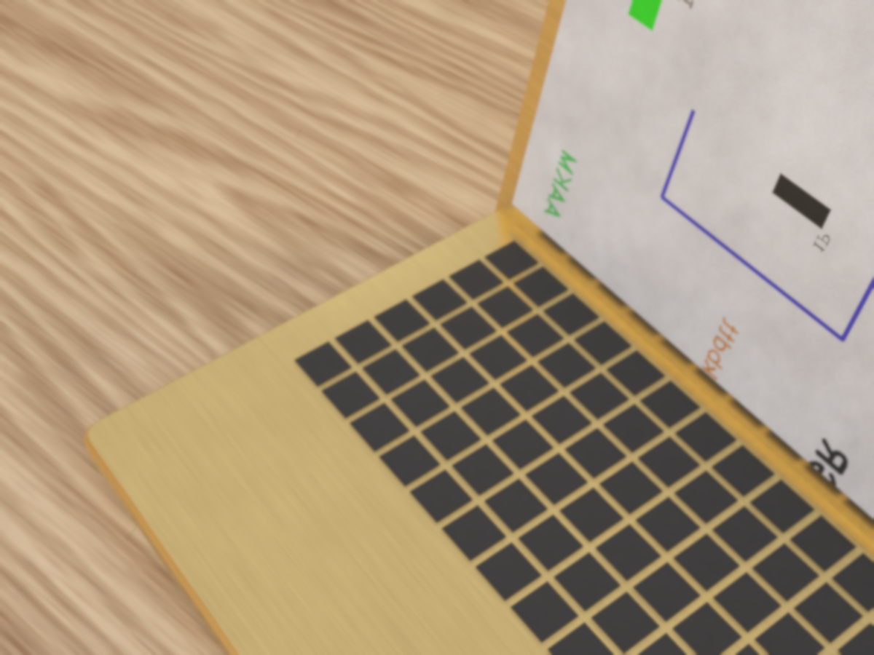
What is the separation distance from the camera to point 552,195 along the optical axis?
505mm

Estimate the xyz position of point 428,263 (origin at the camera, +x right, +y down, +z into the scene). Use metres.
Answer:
(-0.004, -0.027, 0.515)

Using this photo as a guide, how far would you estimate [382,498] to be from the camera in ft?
1.44

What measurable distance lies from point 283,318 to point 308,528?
11.1 cm

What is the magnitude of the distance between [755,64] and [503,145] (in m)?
0.19

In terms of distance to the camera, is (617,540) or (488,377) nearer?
(617,540)

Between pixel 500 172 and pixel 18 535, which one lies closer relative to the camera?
pixel 18 535

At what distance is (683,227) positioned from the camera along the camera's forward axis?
17.84 inches

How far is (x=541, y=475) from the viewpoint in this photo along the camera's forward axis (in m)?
0.45

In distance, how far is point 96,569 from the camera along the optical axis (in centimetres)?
43.2

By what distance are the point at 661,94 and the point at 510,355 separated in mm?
115

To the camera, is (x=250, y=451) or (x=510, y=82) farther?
(x=510, y=82)

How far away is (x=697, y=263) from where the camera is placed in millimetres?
453

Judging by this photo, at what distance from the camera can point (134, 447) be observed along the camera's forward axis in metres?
0.45

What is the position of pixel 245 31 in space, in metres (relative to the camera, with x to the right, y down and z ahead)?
(-0.100, -0.154, 0.641)

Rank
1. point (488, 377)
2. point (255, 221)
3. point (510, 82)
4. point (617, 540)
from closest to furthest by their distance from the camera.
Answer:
1. point (617, 540)
2. point (488, 377)
3. point (255, 221)
4. point (510, 82)

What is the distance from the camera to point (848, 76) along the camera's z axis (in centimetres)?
37.9

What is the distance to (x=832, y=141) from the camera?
0.39 metres

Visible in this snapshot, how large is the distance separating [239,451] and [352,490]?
4.5cm

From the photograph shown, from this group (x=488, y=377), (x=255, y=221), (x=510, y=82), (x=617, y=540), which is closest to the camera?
(x=617, y=540)

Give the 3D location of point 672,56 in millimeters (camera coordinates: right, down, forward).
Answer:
(83, -95, 432)

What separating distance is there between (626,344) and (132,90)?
28.5 cm

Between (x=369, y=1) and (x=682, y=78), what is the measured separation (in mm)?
274
